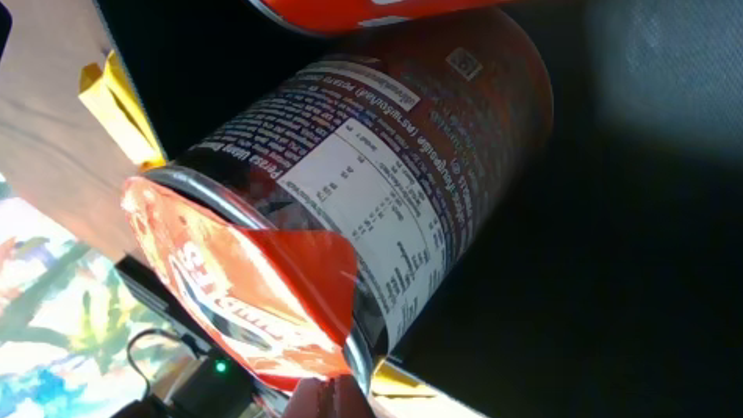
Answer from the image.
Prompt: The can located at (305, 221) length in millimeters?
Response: My estimate is 112 mm.

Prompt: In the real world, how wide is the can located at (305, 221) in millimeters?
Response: I'd estimate 61 mm.

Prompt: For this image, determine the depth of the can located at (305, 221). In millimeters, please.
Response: Its depth is about 98 mm.

